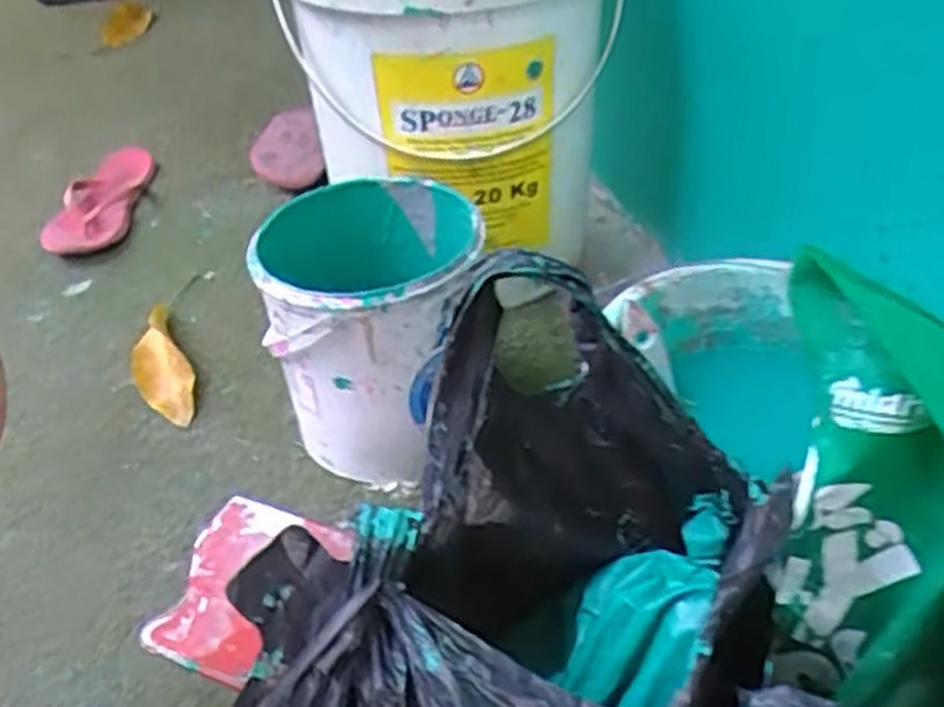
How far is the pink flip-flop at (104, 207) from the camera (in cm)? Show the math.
Edge pixels: (136, 146), (69, 256)
Actual span ≈ 16.2 cm
Span in pixels = √((136 - 69)² + (256 - 146)²) = 129 px
Focal length ≈ 910 px
Depth = focal length · actual span / span in pixels = 910 · 16.2 / 129 = 114.3 cm
